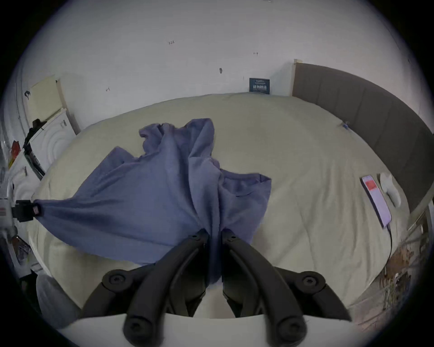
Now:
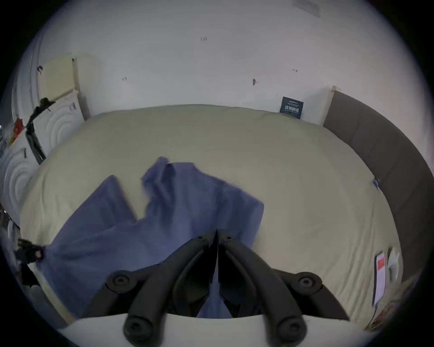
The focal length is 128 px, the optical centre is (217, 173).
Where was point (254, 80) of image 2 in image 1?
[221, 69]
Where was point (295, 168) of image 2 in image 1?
[255, 120]
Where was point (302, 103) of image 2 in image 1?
[268, 80]
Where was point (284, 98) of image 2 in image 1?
[251, 79]
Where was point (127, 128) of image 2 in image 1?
[119, 126]
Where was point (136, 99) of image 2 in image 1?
[121, 106]
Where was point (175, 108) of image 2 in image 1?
[156, 105]
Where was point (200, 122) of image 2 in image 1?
[178, 108]
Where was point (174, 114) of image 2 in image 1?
[156, 109]
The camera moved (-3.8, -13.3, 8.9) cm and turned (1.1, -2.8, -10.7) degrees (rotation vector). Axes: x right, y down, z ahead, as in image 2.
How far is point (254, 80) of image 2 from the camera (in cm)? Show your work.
Same point in image 1: (221, 69)
Lens distortion: too large to triangulate
Depth by eye ≈ 66.7 cm
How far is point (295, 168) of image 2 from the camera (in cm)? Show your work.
Same point in image 1: (255, 120)
Lens distortion: too large to triangulate
Depth by eye ≈ 32.1 cm
